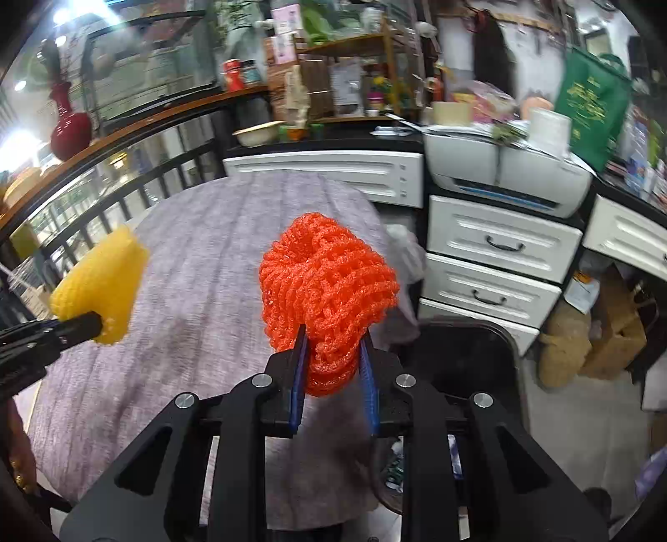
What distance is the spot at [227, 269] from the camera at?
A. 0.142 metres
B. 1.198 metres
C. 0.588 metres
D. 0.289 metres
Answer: D
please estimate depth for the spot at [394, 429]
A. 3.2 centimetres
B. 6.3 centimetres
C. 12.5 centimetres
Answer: B
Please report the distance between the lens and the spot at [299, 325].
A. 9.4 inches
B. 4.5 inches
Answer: B
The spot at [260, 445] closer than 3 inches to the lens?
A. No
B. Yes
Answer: B
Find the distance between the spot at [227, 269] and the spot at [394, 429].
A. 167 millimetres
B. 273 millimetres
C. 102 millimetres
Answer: B
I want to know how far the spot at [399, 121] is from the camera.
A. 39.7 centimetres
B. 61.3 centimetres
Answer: B
